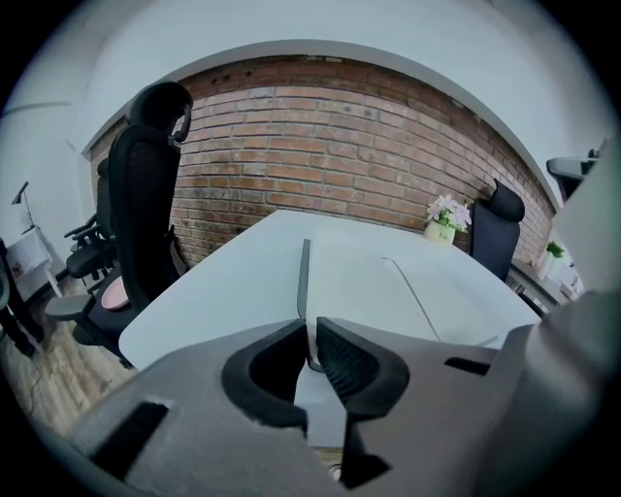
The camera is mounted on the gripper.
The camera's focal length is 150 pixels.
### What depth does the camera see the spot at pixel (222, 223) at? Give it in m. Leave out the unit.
0.695

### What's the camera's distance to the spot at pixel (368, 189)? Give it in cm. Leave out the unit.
57.3

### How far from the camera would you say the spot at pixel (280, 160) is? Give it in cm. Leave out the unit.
55.2

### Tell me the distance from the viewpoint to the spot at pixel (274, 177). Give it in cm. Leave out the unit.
58.4

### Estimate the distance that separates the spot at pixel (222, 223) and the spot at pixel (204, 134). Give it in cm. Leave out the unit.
46.6

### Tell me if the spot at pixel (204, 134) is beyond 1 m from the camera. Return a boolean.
False

